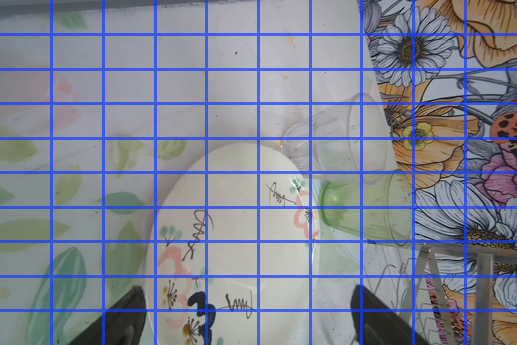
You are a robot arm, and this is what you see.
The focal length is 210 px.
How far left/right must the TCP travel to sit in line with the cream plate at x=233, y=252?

1.4cm left

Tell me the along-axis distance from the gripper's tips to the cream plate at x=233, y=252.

approximately 9.5cm

